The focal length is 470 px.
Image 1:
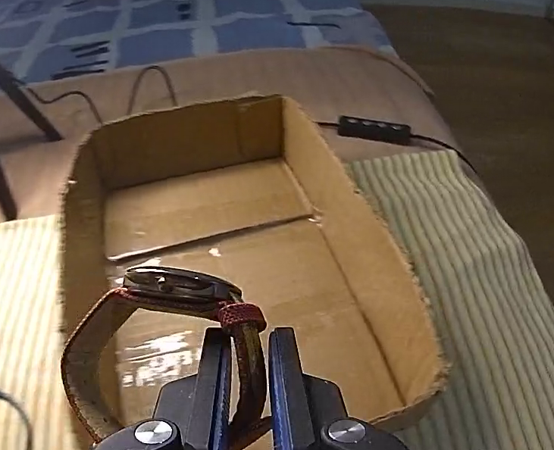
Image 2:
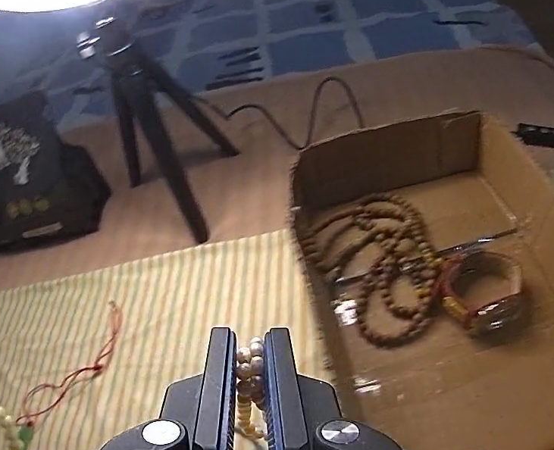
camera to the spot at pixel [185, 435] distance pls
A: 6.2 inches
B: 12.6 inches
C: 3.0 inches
C: 3.0 inches

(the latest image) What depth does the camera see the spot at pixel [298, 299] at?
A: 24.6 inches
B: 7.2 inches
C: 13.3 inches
C: 13.3 inches

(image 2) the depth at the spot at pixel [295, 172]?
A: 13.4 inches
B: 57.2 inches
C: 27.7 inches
A: 13.4 inches

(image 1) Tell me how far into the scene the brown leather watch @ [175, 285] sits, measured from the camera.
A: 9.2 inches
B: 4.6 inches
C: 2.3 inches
B: 4.6 inches

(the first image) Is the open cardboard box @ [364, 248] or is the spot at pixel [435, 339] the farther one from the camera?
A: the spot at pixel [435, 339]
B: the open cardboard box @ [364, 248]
B: the open cardboard box @ [364, 248]

